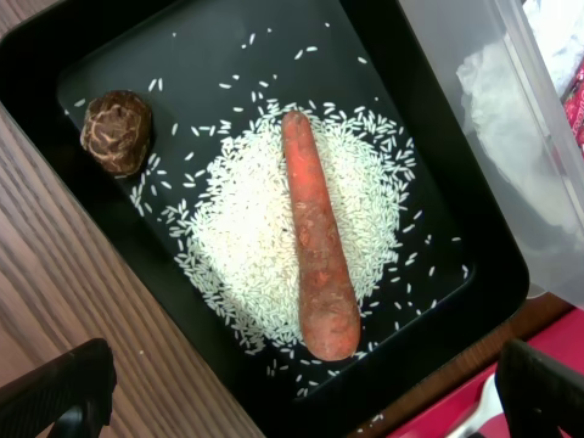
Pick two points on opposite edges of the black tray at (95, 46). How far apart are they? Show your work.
Actual span ≈ 18.7 cm
Edge pixels: (132, 267), (423, 55)
Apparent span = √((423 - 132)² + (267 - 55)²) = 360 px
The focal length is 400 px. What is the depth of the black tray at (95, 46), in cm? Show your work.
Distance = focal length × actual span / apparent span = 400 × 18.7 / 360 = 20.8 cm
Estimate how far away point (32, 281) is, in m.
0.23
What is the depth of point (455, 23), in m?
0.18
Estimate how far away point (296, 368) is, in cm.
26.5
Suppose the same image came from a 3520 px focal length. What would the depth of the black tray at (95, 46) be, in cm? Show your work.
Distance = focal length × actual span / apparent span = 3520 × 18.7 / 360 = 182.8 cm
